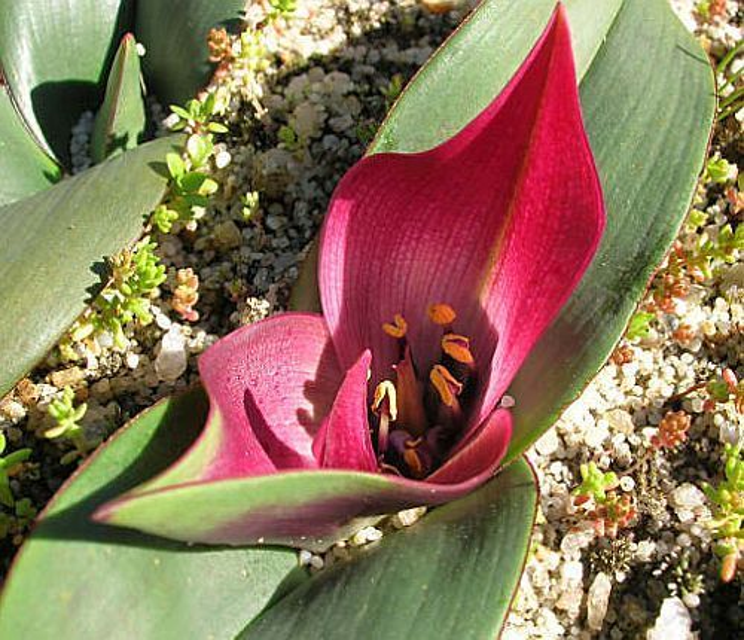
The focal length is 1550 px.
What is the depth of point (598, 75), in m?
0.19
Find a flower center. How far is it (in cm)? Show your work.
Pixel: (423, 399)
Edges: (402, 474), (448, 305)
Apparent size = sqrt((448 - 402)^2 + (474 - 305)^2) = 175 px
Actual size: about 2.0 cm
Depth = focal length * actual size / apparent size = 1550 * 2.0 / 175 = 17.7 cm
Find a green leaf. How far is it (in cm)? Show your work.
Pixel: (121, 106)
Edges: (109, 155), (133, 36)
Apparent size = sqrt((133 - 109)^2 + (155 - 36)^2) = 121 px
Actual size: about 1.6 cm
Depth = focal length * actual size / apparent size = 1550 * 1.6 / 121 = 20.5 cm
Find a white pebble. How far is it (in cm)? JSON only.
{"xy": [598, 602], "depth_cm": 18.9}
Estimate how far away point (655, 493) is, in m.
0.20
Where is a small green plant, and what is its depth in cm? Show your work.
Pixel: (189, 165)
Edges: (167, 232), (207, 94)
Apparent size = sqrt((207 - 167)^2 + (232 - 94)^2) = 144 px
Actual size: about 1.9 cm
Depth = focal length * actual size / apparent size = 1550 * 1.9 / 144 = 20.5 cm
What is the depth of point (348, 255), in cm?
17.0
